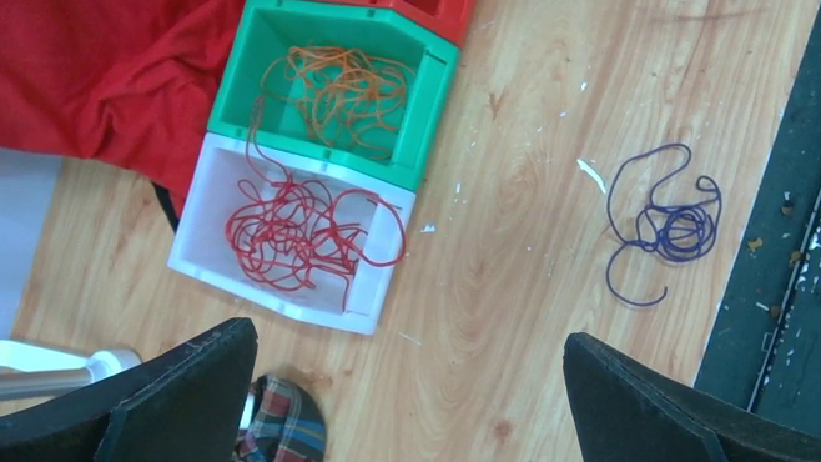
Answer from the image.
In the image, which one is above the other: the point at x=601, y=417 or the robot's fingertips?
The robot's fingertips

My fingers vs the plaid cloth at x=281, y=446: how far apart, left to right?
Left: 11 centimetres

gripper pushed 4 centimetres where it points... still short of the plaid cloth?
Yes

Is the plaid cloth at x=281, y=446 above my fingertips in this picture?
No

